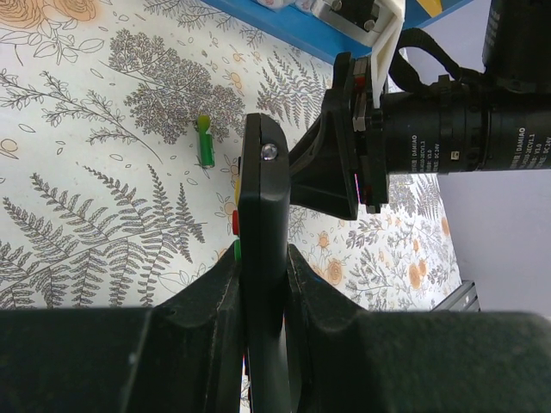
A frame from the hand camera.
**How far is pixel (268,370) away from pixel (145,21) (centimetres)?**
Roughly 27.2 cm in a straight line.

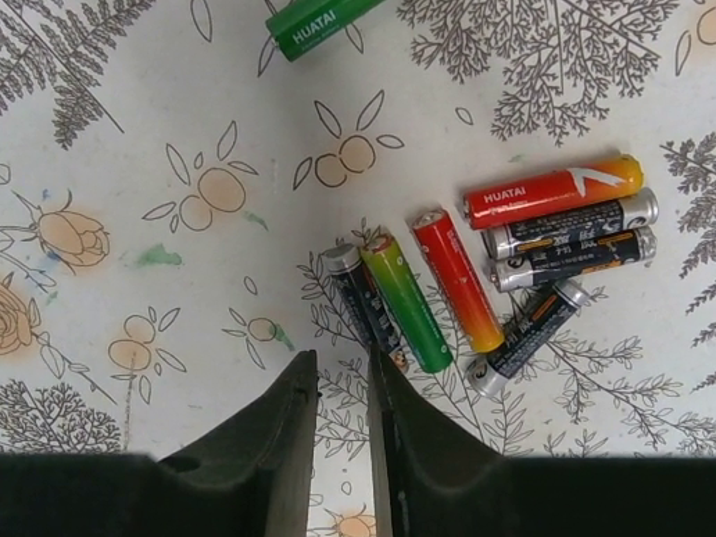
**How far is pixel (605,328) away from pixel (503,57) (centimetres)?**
Roughly 8.5 cm in a straight line.

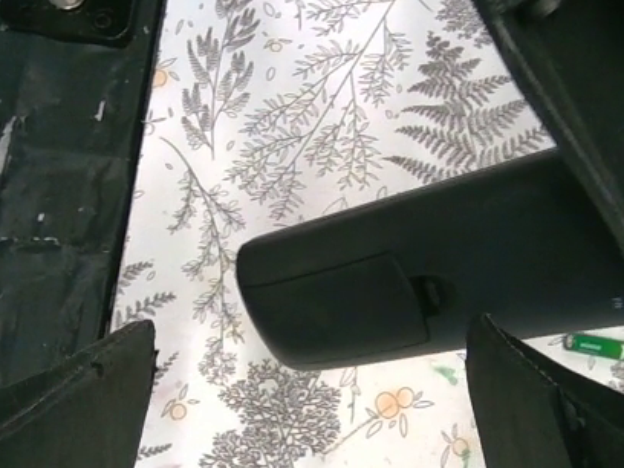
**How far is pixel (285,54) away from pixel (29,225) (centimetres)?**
Roughly 16.2 cm in a straight line.

